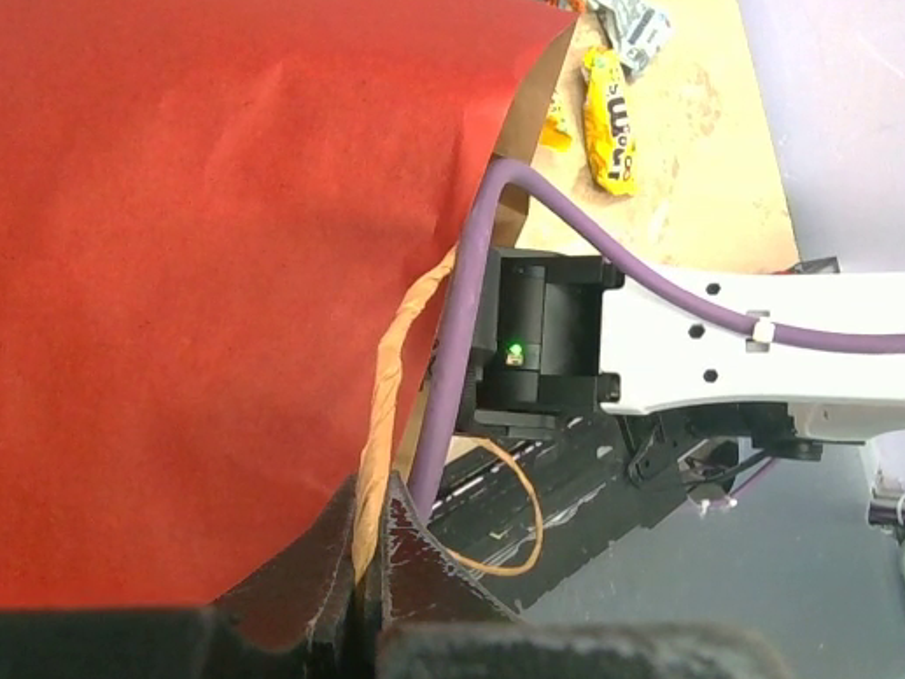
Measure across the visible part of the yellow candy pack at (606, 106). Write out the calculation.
Real size ~ 12.1 cm
Edges: (600, 47), (616, 195)
Size in the image = sqrt((616 - 600)**2 + (195 - 47)**2) = 149 px
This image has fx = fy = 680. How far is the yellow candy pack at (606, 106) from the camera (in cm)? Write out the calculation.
Depth = focal length * real size / size in the image = 680 * 12.1 / 149 = 55.2 cm
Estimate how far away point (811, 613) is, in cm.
72.6
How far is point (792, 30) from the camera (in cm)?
71.0
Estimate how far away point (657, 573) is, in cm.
60.4
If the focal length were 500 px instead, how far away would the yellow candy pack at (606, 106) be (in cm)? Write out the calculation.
Depth = focal length * real size / size in the image = 500 * 12.1 / 149 = 40.6 cm
